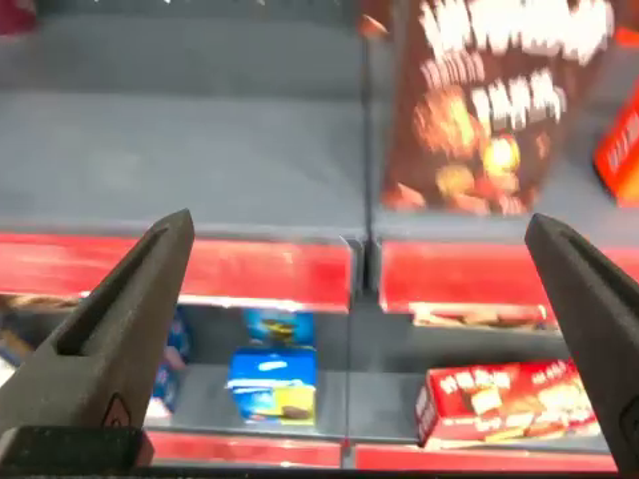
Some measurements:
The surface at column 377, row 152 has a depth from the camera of 30.4cm.
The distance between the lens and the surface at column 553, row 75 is 19.0cm.
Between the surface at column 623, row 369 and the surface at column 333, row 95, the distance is 31.1cm.
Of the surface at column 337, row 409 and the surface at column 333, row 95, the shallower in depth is the surface at column 333, row 95.
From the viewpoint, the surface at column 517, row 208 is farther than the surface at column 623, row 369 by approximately 17.2cm.
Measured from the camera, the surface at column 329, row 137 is 31.6cm away.
